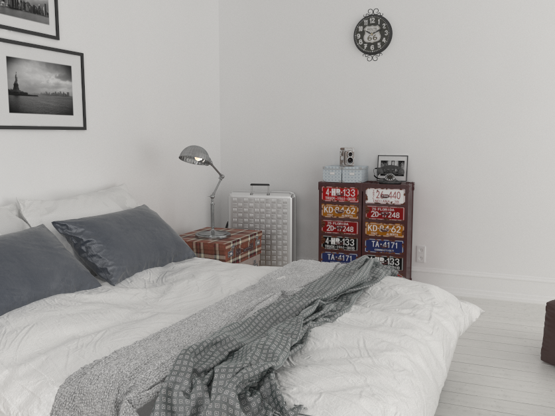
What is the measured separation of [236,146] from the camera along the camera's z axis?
5.50m

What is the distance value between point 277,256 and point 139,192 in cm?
140

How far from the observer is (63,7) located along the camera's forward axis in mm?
3599

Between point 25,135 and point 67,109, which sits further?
point 67,109

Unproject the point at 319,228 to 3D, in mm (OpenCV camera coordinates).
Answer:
(359, 171, 4976)

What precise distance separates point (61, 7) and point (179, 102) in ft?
4.66

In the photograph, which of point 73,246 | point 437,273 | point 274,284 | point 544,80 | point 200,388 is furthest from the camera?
point 437,273

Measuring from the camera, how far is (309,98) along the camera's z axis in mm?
5173

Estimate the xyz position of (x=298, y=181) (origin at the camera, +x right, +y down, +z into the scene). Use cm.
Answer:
(19, -24, 530)

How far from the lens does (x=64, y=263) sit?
2.79m

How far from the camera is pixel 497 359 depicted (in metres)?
3.49

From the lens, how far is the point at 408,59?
15.8ft

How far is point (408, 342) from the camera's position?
93.0 inches

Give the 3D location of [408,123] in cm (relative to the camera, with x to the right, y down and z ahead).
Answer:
(108, -70, 487)

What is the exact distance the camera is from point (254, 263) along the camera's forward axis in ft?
15.3

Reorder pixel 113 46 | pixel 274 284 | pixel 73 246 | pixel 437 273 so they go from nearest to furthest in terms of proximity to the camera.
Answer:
pixel 274 284 < pixel 73 246 < pixel 113 46 < pixel 437 273

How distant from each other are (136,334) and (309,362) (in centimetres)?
68

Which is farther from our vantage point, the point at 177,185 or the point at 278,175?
the point at 278,175

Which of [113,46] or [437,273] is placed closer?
[113,46]

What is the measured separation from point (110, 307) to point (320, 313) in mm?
955

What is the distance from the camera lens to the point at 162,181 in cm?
468

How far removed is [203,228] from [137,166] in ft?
2.68

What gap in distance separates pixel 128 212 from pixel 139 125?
1.04 metres
